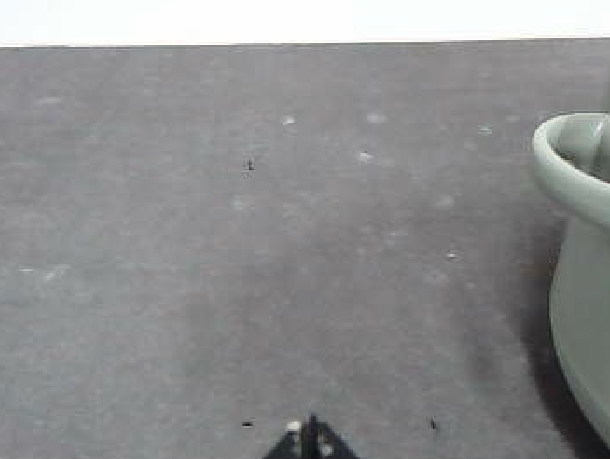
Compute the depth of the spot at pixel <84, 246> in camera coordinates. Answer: About 434 millimeters from the camera.
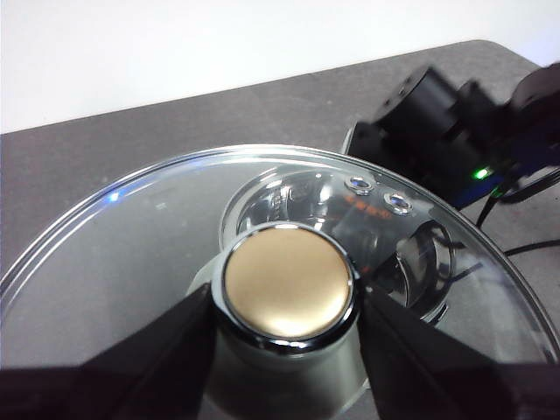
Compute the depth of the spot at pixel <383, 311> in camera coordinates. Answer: About 103 millimeters from the camera.
